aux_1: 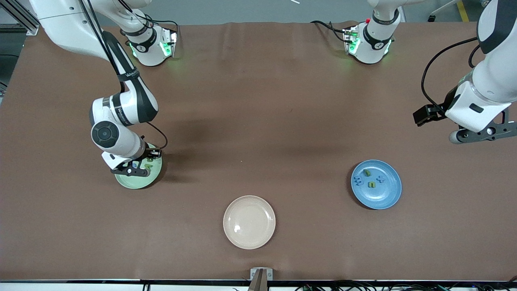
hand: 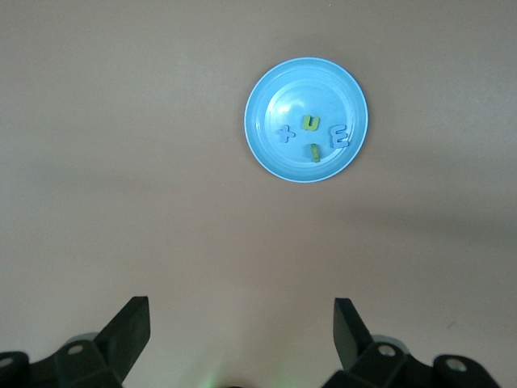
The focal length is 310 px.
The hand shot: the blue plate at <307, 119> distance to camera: 52 cm
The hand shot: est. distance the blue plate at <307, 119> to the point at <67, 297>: 66 cm
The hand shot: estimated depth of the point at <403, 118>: 51 cm
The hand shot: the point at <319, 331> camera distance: 63 cm
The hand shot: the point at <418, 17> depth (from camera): 47 cm
